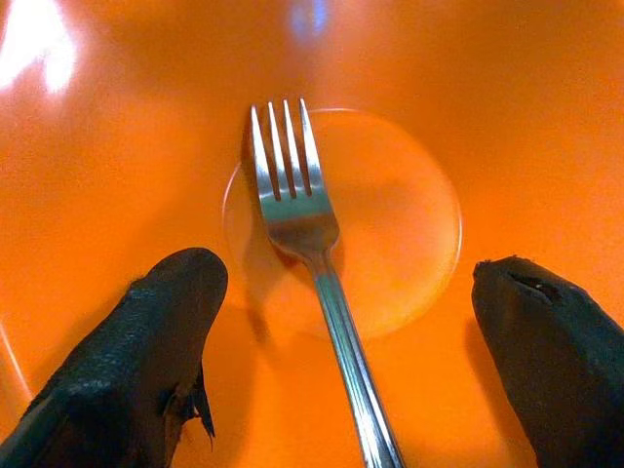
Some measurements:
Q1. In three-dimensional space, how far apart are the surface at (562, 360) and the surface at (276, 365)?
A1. approx. 0.075 m

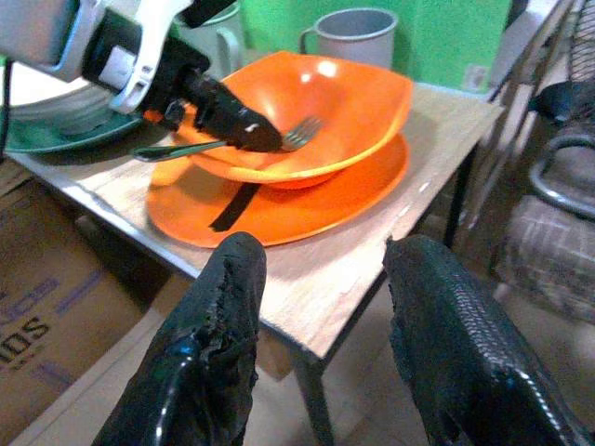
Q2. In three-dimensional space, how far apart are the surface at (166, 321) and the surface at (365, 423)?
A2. approx. 0.831 m

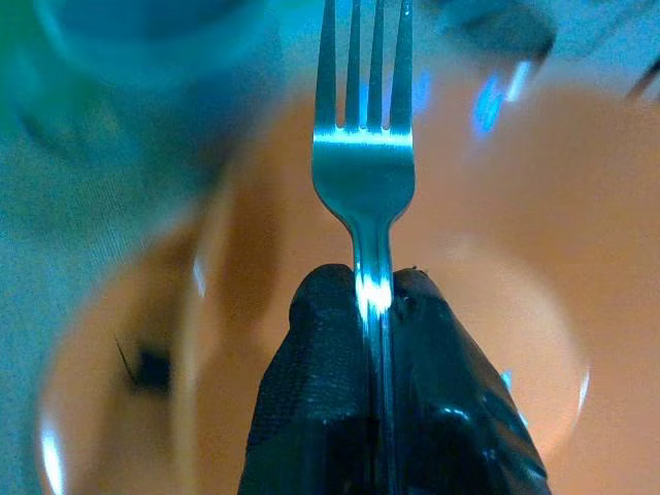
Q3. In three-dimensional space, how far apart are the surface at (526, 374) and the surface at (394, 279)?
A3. approx. 0.123 m

